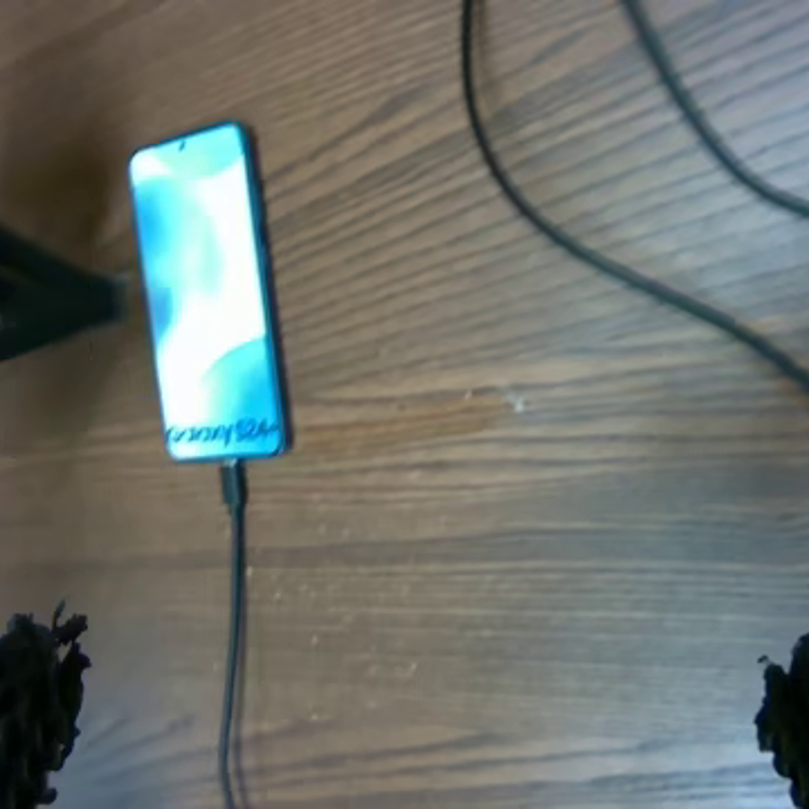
- sideways offset the phone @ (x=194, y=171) vs gripper
[inches] Reply in plain English.
- 4.7 in left to line up with the phone.
- How far is it, along the gripper's heading, from the fingertips to the phone in inches? Reply in plain English.
- That'd be 11.3 in.
